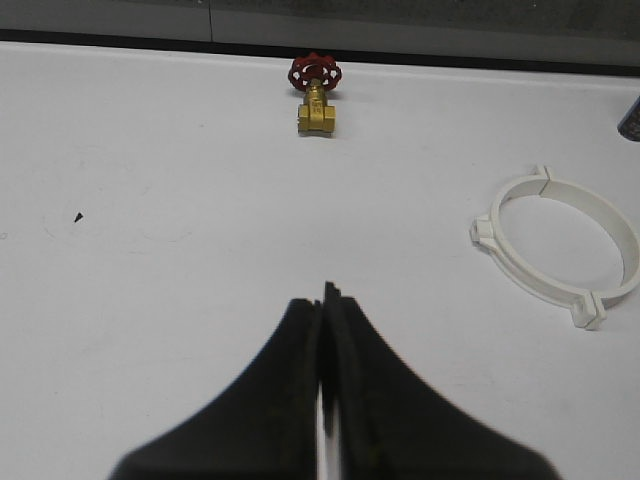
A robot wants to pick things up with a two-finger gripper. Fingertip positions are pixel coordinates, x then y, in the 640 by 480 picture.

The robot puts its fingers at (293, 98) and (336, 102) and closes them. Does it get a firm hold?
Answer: Yes

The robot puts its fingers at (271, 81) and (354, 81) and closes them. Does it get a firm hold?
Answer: Yes

